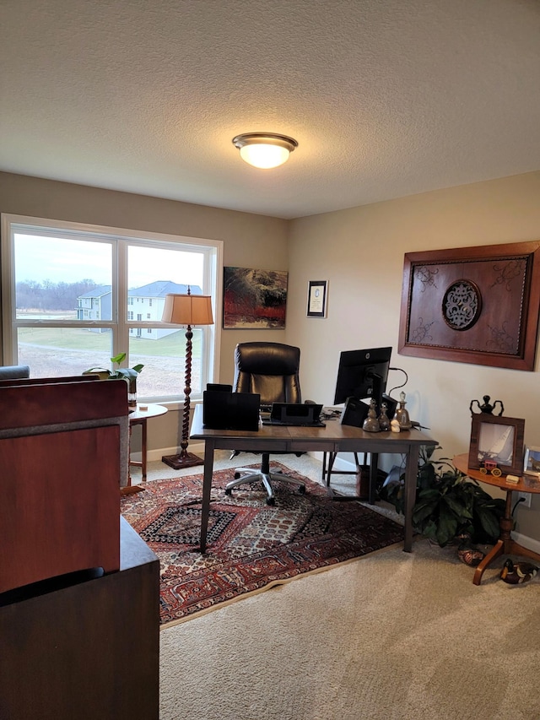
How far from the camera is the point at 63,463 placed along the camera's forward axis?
83 cm

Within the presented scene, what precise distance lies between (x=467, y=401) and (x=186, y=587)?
2303 mm

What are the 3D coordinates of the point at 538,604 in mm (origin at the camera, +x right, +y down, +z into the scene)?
(1443, 1314, 2389)

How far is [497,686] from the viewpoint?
72.1 inches

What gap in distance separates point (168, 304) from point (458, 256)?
2.39 m

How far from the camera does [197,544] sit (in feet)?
9.29

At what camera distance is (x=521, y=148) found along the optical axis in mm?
2494

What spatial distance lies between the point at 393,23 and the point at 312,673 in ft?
8.03

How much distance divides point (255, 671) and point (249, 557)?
85 cm

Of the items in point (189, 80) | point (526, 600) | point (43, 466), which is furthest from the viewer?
point (526, 600)

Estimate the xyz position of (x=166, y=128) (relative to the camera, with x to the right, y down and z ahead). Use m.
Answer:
(-0.56, -1.26, 2.42)

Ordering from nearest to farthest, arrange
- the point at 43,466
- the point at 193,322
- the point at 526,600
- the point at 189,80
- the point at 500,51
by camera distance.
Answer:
the point at 43,466
the point at 500,51
the point at 189,80
the point at 526,600
the point at 193,322

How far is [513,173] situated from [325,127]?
1.45 meters

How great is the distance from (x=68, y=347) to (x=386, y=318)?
2.83 meters

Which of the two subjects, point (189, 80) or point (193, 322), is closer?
point (189, 80)

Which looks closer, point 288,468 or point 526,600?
point 526,600

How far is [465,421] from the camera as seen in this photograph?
3.31 meters

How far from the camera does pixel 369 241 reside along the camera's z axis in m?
4.05

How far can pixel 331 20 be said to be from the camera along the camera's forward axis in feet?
4.74

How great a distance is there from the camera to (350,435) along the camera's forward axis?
2809 mm

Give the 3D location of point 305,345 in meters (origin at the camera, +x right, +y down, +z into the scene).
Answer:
(0.38, -0.16, 4.85)

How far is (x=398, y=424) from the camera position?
3.00 meters

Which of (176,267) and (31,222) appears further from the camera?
(176,267)
